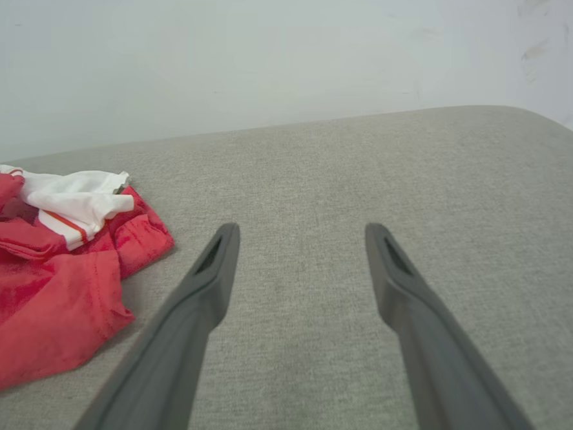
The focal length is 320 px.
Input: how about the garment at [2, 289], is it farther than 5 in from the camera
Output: Yes.
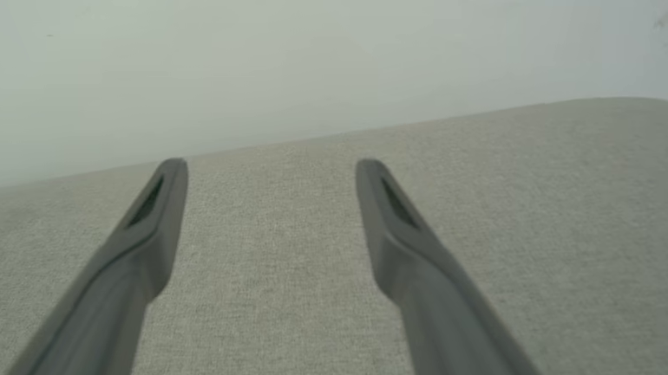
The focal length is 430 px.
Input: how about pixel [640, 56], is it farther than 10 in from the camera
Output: Yes.
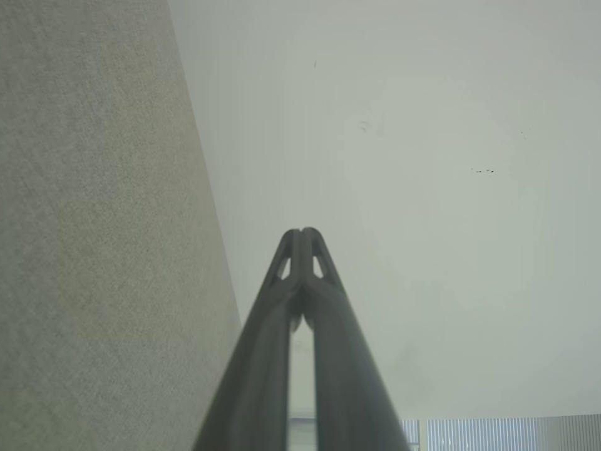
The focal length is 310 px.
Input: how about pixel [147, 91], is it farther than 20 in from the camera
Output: No.
